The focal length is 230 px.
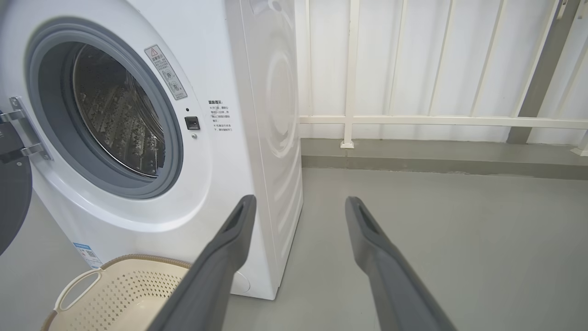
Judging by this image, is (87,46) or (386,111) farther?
(386,111)

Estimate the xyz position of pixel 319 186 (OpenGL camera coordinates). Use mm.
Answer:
(115, -94, -965)

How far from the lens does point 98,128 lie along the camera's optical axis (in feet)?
1.722

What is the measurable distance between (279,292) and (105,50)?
59.3 centimetres

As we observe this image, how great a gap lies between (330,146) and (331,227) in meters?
0.503

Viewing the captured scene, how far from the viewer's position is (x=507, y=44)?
86.7cm

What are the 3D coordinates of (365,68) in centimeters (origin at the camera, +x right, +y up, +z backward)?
(33.5, 43.7, -102.0)

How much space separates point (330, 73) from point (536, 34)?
840 mm

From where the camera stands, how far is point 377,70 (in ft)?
3.328

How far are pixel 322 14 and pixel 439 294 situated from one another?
1.064m

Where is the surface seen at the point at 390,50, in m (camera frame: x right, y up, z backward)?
(0.428, 0.496, -0.968)

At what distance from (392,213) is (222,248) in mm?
806

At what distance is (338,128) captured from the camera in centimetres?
119.1

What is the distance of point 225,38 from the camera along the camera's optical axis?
10.84 inches

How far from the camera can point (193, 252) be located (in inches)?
19.16

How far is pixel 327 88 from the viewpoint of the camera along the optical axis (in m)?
1.083

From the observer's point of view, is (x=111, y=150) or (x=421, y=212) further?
(x=421, y=212)

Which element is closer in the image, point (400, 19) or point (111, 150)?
point (111, 150)

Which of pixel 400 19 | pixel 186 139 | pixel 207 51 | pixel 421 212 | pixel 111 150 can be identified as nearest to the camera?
pixel 207 51

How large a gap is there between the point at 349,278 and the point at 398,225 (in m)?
0.263

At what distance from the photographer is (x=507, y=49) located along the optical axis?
874mm

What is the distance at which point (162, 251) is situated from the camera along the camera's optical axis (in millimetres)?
508

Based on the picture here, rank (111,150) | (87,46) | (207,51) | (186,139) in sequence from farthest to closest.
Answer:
(111,150) → (87,46) → (186,139) → (207,51)
